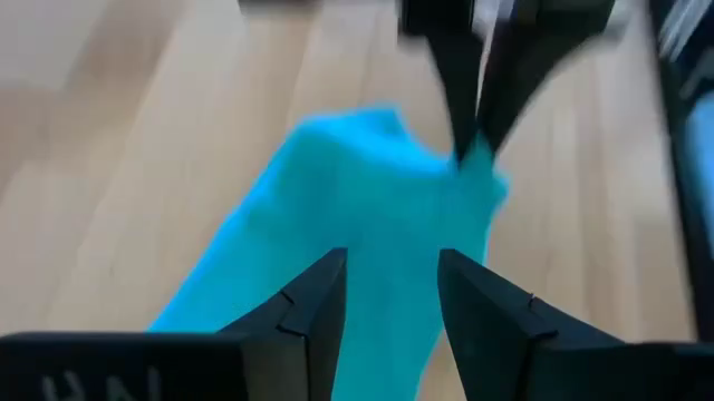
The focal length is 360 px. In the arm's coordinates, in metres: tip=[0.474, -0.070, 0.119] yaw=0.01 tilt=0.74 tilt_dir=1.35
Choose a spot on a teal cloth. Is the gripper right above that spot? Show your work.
Teal cloth: at (355, 191)
Where the gripper would land: (337, 305)
Gap right in the picture: about 0.010 m
Gap up in the picture: about 0.073 m
Picture right, in the arm's axes = (cos(yaw), sin(yaw)) = (cos(0.01), sin(0.01)) = (1.000, 0.010)
Picture up, in the arm's axes = (-sin(yaw), cos(yaw)) = (-0.010, 1.000)
Move = gap right * picture right + gap up * picture up = 0.010 * (1.000, 0.010) + 0.073 * (-0.010, 1.000) = (0.009, 0.073) m
Goal = tip + move = (0.474, -0.070) + (0.009, 0.073) = (0.483, 0.003) m
Length of the move = sqrt(0.009^2 + 0.073^2) = 0.074 m
Lined up (within 0.02 m)? 0.074 >= 0.02, so no
